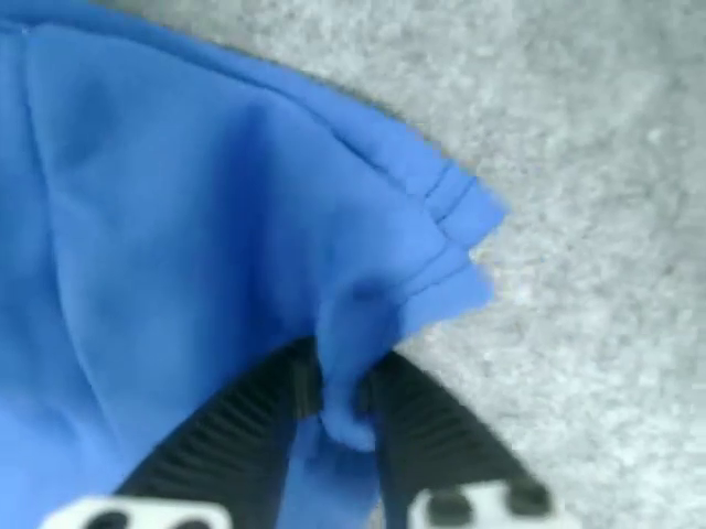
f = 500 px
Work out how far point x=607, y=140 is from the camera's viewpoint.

Roughly 10.2 centimeters.

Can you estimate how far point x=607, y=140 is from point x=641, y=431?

Straight line: 8.5 centimeters.

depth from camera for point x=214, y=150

Roughly 9.6 centimeters from the viewpoint.

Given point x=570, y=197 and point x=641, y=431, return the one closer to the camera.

Should be point x=570, y=197.

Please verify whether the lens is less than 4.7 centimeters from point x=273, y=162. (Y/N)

N

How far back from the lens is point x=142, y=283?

The depth is 10.8 centimeters.

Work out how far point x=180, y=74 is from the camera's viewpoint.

It's roughly 9.0 centimeters from the lens.

